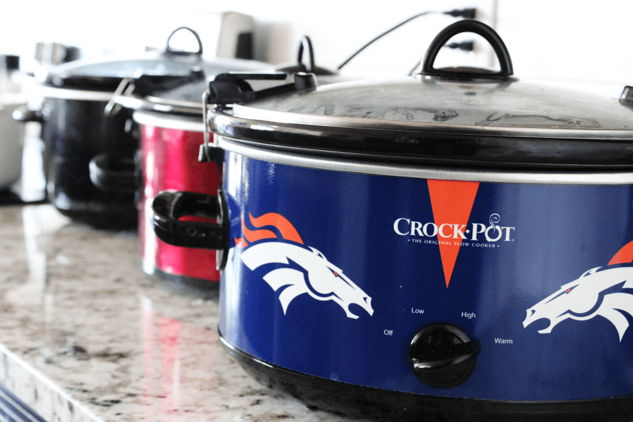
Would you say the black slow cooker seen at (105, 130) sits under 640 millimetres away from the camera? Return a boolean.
false
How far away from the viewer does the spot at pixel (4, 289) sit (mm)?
1186 millimetres
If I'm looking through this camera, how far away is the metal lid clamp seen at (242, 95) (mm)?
890 millimetres
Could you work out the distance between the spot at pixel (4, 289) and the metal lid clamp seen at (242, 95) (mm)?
471 millimetres
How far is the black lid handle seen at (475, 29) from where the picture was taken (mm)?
856 millimetres
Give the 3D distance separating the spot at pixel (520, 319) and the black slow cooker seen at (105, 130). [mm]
777 millimetres
